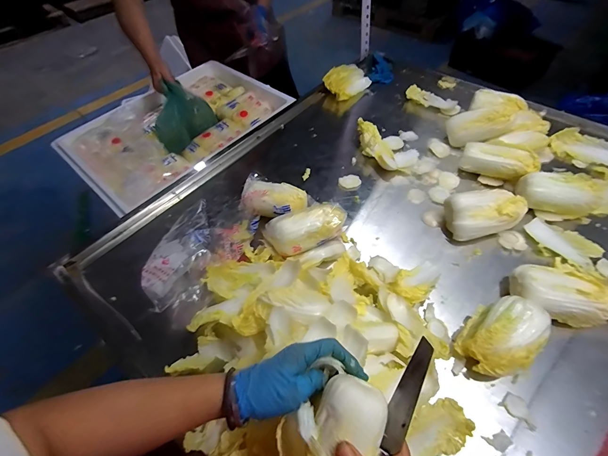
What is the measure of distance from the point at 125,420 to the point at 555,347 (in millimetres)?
596

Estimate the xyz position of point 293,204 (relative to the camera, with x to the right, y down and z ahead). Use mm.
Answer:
(-19, -44, 594)

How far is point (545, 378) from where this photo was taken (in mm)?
461

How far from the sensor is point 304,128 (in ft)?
2.727

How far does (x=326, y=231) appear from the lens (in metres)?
0.566

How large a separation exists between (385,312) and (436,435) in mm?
168

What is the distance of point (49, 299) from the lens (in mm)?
1371

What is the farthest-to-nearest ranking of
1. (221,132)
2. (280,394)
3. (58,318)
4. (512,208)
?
(58,318) > (221,132) > (512,208) > (280,394)

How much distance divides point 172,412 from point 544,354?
1.753 feet

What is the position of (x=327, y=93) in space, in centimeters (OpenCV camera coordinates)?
(7.1, -39.8, 92.4)

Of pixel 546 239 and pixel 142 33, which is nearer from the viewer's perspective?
pixel 546 239

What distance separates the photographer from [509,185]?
668 millimetres

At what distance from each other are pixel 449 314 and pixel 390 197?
0.889 ft

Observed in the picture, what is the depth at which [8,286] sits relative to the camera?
143.1 cm

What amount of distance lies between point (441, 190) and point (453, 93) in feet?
1.383

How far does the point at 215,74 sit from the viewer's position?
3.697 feet

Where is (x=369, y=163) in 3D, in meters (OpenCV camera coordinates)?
(0.160, -0.157, 0.758)

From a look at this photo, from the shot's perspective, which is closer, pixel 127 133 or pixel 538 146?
pixel 538 146

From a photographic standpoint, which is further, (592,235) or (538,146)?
(538,146)

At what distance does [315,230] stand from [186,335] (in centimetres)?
30.5

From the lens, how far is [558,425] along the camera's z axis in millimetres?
418

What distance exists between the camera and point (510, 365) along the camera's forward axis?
423 mm

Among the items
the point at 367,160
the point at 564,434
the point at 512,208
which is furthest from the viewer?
the point at 367,160
